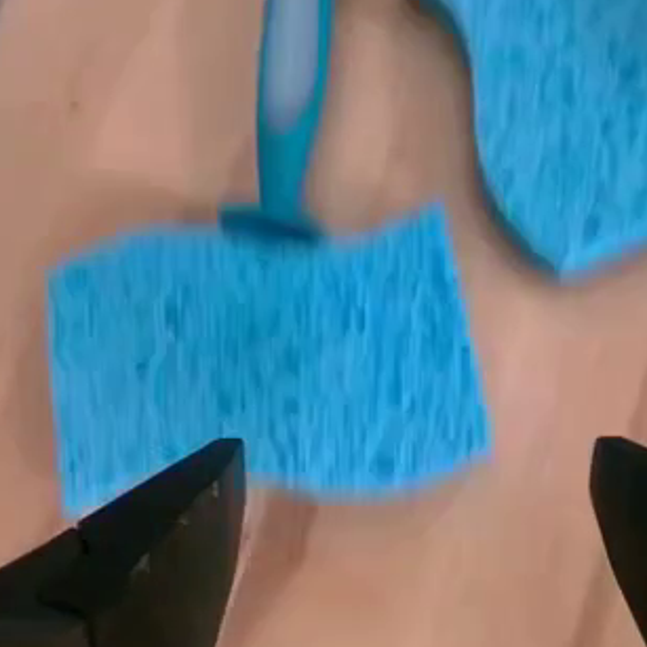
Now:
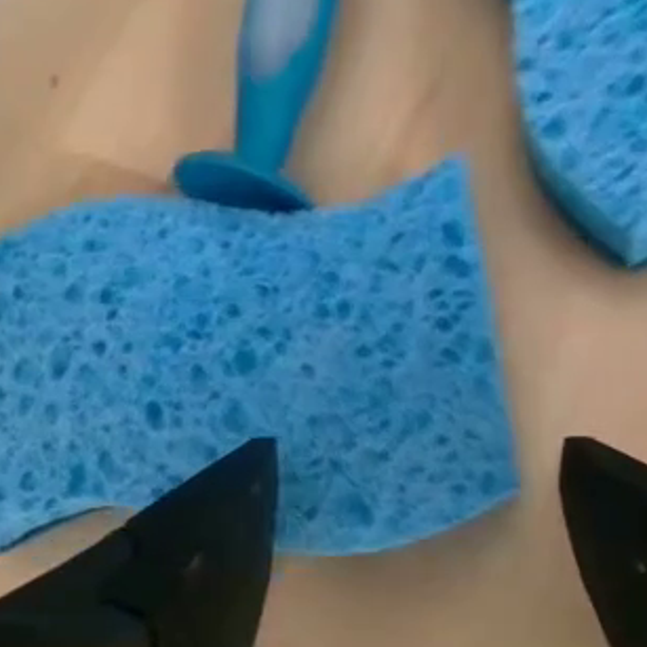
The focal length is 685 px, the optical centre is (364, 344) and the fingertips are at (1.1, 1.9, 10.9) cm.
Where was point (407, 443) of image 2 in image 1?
[414, 419]
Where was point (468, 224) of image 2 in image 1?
[448, 251]
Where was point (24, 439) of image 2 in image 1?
[119, 425]
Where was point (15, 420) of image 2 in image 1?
[109, 411]
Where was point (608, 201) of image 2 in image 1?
[548, 236]
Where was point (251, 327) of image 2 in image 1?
[291, 334]
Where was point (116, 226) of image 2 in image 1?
[170, 256]
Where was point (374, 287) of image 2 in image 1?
[382, 303]
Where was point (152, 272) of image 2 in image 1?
[205, 293]
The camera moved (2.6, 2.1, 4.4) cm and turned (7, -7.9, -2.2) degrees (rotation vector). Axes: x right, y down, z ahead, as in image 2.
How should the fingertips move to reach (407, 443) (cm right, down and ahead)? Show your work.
Match in image 1: (414, 419)
Lens distortion: small
Without the rotation = (414, 419) rotated by (-7, 7.9, 2.2) degrees = (508, 512)
Disparity in x = 508 - 407 = 101 px
Pixels from centre = 508 - 364 = 144 px
Depth = (focal length · move right - pixels from centre · move ahead) / disparity = (685 · 2.6 - 144 · 4.4) / 101 = (1781 - 633.6) / 101 = 1147.4 / 101 = 11.4 cm
Right of the camera = (x - centre x) · depth / focal length = (407 - 364) · 11.4 / 685 = 0.7 cm
Down from the camera = (y - centre y) · depth / focal length = (443 - 344) · 11.4 / 685 = 1.6 cm
Offset = (right, down, depth) - fingertips = (0.7, 1.6, 11.4) - (1.1, 1.9, 10.9) = (-0.4, -0.3, 0.5) cm
Would closing now pinch that exact spot? maybe
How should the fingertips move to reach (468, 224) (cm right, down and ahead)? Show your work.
Match in image 1: (448, 251)
Lens distortion: small
Without the rotation = (448, 251) rotated by (-7, 7.9, 2.2) degrees = (547, 339)
Disparity in y = 339 - 224 = 115 px
Pixels from centre = 339 - 344 = -5 px
Depth = (focal length · move down - pixels from centre · move ahead) / disparity = (685 · 2.1 - (-5) · 4.4) / 115 = (1438.5 - (-22)) / 115 = 1460.5 / 115 = 12.7 cm
Right of the camera = (x - centre x) · depth / focal length = (468 - 364) · 12.7 / 685 = 1.9 cm
Down from the camera = (y - centre y) · depth / focal length = (224 - 344) · 12.7 / 685 = -2.2 cm
Offset = (right, down, depth) - fingertips = (1.9, -2.2, 12.7) - (1.1, 1.9, 10.9) = (0.8, -4.1, 1.8) cm
Would closing now pinch that exact spot? no
